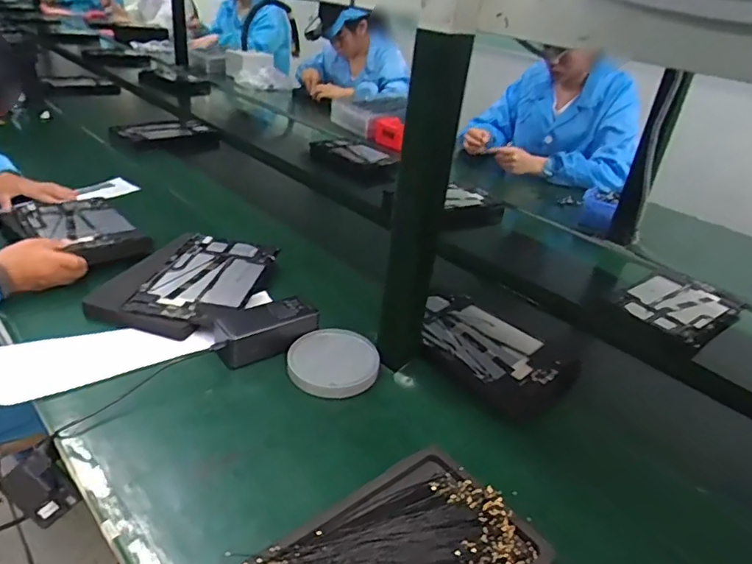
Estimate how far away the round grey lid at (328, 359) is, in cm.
66.3
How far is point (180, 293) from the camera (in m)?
0.771
